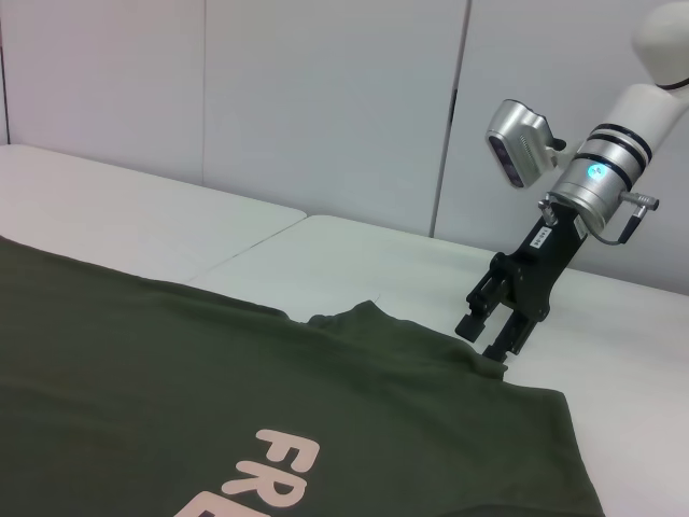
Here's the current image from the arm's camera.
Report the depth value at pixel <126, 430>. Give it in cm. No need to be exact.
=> 45 cm
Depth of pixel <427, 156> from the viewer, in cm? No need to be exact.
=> 89 cm
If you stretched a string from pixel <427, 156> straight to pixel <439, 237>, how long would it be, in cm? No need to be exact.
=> 12 cm
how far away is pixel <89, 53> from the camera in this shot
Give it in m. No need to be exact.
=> 1.04 m
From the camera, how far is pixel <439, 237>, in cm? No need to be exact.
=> 92 cm
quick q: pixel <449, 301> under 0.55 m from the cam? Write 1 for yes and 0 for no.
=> 0
